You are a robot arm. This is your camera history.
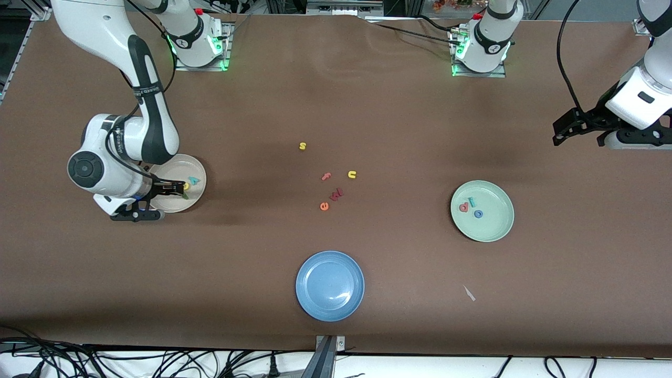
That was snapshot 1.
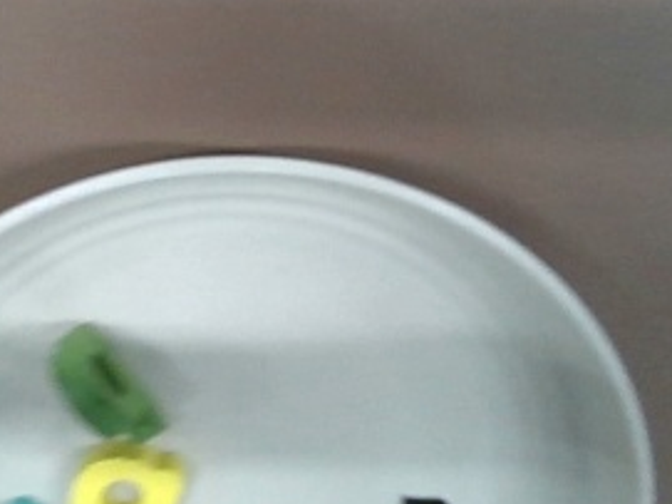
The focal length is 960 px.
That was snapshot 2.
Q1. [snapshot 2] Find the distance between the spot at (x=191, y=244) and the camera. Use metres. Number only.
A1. 0.212

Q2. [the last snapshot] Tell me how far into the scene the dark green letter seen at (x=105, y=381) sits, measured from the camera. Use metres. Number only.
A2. 0.222

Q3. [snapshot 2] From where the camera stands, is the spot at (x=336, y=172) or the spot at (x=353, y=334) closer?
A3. spot at (x=336, y=172)

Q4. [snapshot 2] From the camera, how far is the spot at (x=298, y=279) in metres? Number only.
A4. 0.222

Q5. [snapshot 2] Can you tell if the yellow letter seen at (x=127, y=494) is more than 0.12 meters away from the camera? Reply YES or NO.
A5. YES

